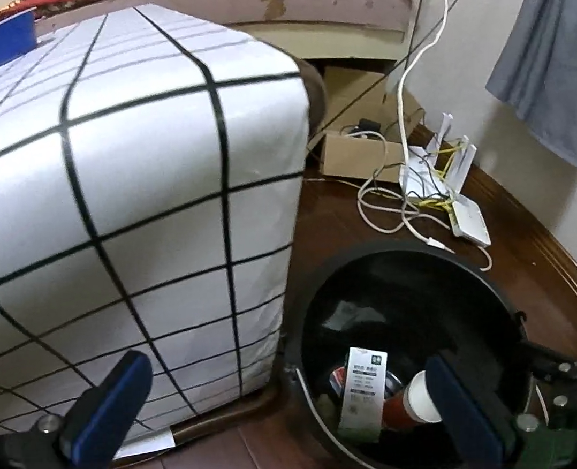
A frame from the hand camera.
Q: Give the pixel coordinates of a white carton.
A: (363, 394)
Q: Find the white checked cloth and give the pixel.
A: (82, 193)
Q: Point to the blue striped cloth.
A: No blue striped cloth in view, so I can't say.
Q: Checking: how far is pixel (188, 157) from the black round trash bin at (499, 300)? In centimeters, please.
A: 32.2 cm
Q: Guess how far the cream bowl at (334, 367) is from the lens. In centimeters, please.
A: I don't see the cream bowl anywhere in the frame.
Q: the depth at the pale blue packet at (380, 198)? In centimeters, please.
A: I can't spot any pale blue packet.
